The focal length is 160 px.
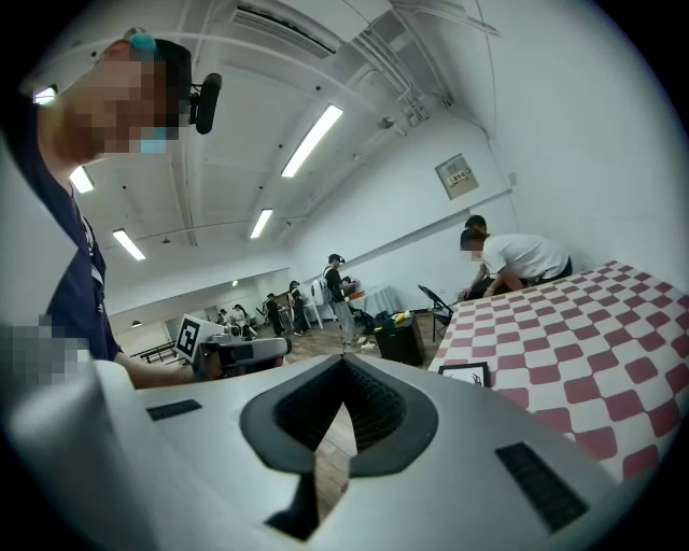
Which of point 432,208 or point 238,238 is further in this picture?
point 238,238

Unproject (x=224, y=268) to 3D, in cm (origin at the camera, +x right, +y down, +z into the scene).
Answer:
(-340.0, -13.8, 401.4)

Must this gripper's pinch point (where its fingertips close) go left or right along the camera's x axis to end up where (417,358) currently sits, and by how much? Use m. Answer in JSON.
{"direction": "right", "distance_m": 0.779}

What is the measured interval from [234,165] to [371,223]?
2.67 meters

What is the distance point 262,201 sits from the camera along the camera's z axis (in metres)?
3.26

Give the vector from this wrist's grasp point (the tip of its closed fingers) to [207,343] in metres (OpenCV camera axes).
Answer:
(-0.194, 0.051, 0.079)

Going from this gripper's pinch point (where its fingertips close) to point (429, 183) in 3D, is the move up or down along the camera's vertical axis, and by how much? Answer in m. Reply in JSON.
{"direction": "up", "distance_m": 1.438}

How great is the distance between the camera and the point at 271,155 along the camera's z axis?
2.22 m

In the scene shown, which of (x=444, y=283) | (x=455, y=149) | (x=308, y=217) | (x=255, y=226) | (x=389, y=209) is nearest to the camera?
(x=455, y=149)

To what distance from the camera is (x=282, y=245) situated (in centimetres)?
530.1

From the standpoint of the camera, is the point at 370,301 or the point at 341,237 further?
the point at 341,237

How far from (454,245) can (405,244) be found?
0.84 metres

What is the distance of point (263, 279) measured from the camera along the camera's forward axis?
18.480 feet

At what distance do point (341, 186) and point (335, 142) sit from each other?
3.425 feet

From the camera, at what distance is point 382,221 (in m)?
2.90

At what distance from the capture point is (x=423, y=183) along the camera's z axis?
86.92 inches

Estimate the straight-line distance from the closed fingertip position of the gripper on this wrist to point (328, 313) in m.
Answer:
4.76

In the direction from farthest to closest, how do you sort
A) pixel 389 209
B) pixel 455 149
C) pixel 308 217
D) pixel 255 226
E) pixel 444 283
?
pixel 308 217 > pixel 255 226 > pixel 389 209 > pixel 444 283 > pixel 455 149

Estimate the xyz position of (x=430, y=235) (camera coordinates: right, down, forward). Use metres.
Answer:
(1.393, -0.622, 2.433)

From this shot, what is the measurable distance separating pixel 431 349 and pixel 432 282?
1.26 metres

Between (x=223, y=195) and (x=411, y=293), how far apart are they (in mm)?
4151

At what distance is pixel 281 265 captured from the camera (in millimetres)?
5175

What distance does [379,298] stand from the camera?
8.664 ft

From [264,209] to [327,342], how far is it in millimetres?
2915

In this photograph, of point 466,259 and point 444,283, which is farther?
point 444,283

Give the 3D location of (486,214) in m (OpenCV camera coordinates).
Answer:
(1.936, -0.803, 1.738)

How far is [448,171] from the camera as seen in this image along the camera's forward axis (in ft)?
6.24
